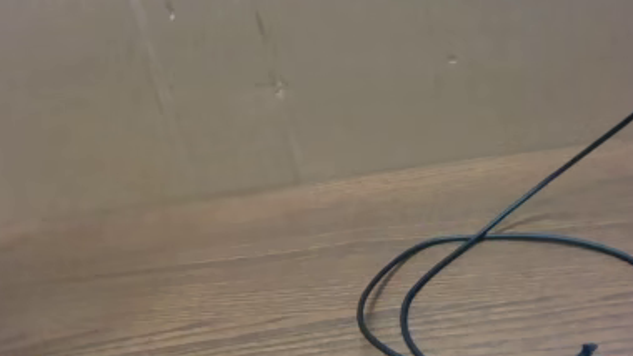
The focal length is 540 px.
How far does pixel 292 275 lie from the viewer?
1.563ft

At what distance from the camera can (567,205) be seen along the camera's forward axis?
0.480m

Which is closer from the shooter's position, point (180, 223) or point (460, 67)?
point (460, 67)

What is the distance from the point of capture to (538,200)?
0.501 m

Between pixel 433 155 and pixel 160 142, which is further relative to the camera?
pixel 160 142

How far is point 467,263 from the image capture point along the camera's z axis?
43.5 cm

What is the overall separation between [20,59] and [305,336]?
0.516 metres

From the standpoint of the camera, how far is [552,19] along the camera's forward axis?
545mm

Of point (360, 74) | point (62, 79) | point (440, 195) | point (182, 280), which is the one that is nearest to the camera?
point (182, 280)

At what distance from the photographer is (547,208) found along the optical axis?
18.97 inches

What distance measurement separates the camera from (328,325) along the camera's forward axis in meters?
0.402

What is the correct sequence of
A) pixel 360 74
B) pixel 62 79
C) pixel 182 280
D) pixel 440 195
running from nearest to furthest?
pixel 182 280 < pixel 440 195 < pixel 360 74 < pixel 62 79

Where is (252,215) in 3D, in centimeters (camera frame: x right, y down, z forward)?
(-7.3, 4.3, 61.0)

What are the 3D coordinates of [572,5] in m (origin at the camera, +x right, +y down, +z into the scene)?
(0.249, -0.168, 0.538)

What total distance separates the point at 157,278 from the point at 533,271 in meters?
0.342

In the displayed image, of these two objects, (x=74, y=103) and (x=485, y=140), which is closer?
(x=485, y=140)

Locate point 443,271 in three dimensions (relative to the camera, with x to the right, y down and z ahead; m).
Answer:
(0.102, 0.075, 0.432)

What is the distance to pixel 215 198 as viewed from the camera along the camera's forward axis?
67.6 centimetres

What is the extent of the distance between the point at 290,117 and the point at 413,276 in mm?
270

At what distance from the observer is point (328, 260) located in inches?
19.15

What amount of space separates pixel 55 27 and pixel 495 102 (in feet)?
1.676

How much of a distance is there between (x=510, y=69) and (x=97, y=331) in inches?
18.77

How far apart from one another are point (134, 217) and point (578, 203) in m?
0.508
